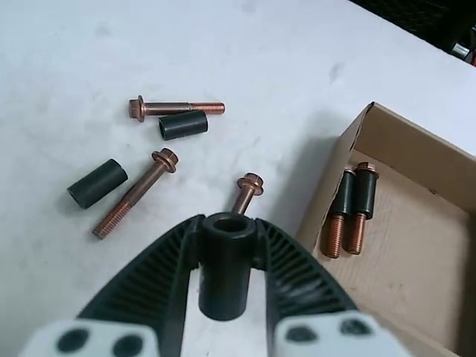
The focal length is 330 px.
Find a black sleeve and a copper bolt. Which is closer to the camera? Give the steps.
Black sleeve: at (224, 271), depth ≈ 11.9 cm
Copper bolt: at (251, 183), depth ≈ 24.3 cm
Depths: 11.9 < 24.3
Answer: black sleeve
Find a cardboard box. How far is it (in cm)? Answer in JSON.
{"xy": [417, 149], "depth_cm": 26.7}
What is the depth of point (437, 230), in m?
0.278
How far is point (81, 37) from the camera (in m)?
0.288
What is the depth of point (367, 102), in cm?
33.3
